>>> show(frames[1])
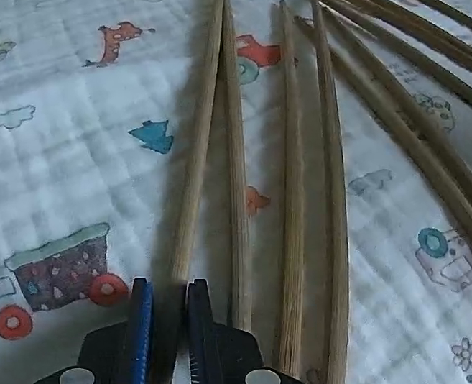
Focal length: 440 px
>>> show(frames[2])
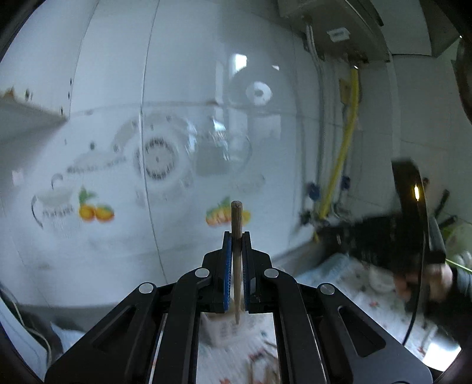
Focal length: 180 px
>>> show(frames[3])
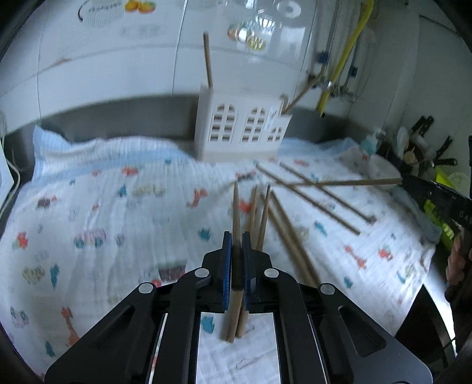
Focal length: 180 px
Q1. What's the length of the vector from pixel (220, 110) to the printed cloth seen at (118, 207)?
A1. 8.6in

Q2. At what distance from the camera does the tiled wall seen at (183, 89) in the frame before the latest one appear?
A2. 9.9in

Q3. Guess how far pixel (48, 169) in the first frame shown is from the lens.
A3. 5.8in

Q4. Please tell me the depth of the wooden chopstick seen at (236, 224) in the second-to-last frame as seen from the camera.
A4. 4.6in

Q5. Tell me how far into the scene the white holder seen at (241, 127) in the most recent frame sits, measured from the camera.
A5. 12.5in

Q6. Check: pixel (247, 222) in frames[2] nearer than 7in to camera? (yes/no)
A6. no

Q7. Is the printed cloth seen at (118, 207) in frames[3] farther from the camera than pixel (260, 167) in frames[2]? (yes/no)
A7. no

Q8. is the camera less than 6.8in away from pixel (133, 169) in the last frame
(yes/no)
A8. no

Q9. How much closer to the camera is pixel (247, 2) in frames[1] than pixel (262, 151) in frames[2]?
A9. 4.6in

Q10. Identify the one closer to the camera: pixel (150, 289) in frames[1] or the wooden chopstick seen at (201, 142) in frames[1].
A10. pixel (150, 289) in frames[1]

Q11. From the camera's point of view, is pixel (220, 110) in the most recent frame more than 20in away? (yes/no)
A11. no

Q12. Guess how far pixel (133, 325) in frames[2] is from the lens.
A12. 1.7in

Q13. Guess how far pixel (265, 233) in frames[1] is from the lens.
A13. 5.8in

